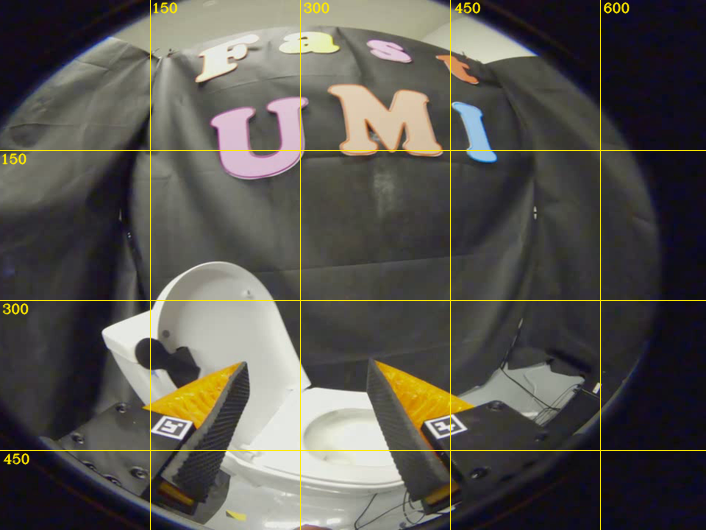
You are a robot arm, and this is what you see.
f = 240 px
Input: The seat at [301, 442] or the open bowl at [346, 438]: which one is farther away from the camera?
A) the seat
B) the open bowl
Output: B
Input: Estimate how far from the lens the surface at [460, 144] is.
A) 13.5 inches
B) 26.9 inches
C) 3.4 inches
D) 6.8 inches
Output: B
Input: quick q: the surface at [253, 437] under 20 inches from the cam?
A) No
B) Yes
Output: B
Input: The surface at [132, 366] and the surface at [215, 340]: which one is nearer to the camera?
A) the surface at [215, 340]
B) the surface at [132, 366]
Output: B
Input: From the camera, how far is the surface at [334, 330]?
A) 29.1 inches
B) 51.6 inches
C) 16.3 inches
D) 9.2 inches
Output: A
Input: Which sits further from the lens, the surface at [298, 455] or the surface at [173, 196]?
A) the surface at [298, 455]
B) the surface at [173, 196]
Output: B
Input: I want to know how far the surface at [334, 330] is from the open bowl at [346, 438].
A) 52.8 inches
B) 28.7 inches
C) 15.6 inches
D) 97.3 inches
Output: C
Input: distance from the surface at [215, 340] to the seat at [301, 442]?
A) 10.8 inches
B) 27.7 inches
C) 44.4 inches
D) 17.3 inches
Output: A
